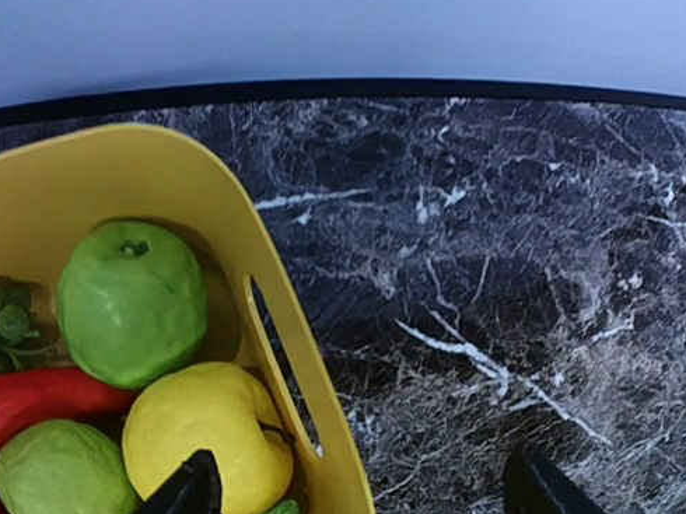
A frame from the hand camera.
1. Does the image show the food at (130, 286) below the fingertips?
No.
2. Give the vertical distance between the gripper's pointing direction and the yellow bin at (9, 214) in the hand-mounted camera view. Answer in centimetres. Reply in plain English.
1.5 cm up in the wrist view.
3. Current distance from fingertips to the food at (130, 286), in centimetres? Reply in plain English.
Estimated at 13.5 cm.
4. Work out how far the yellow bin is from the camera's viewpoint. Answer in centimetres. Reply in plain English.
18.0 cm.
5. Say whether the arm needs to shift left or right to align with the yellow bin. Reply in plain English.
I'd say left.
